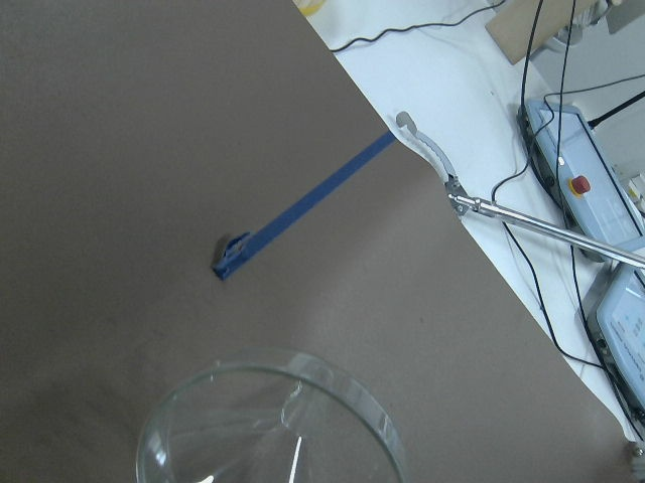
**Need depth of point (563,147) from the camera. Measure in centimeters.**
Relative to the camera, point (563,147) sits at a depth of 75.8 cm.

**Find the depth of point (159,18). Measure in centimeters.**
The distance from the camera to point (159,18) is 31.2 cm.

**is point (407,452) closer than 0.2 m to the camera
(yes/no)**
no

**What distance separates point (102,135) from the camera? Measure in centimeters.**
In camera coordinates, point (102,135) has a depth of 26.2 cm.

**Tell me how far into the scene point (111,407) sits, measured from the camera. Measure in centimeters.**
The depth of point (111,407) is 21.7 cm.

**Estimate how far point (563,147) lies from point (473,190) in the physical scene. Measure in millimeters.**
Point (563,147) lies at a distance from point (473,190) of about 248 mm.

